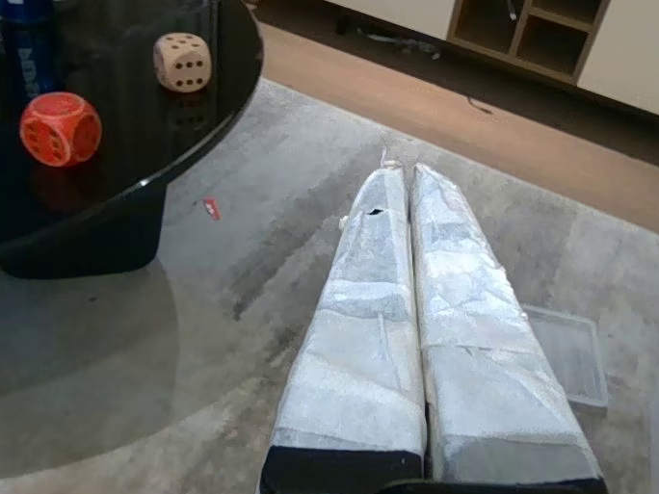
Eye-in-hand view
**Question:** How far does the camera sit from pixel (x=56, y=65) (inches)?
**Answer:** 27.0

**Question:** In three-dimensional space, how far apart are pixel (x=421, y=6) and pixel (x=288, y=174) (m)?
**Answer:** 0.701

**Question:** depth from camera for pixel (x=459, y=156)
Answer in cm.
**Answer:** 146.3

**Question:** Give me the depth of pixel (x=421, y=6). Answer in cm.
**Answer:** 167.9

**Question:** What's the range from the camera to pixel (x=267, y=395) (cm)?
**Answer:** 92.5

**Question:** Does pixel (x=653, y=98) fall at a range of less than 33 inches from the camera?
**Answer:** No

